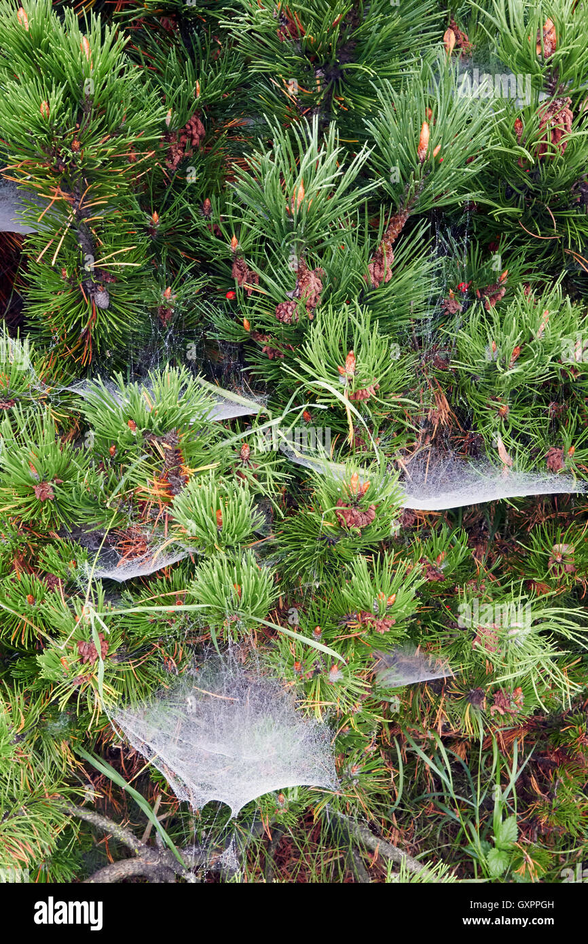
> How far does the spider web seen at x=229, y=737 extend at its longest?
6.9 in.
> How far off is the spider web seen at x=229, y=737 from whoever took this picture?
21.6 in.
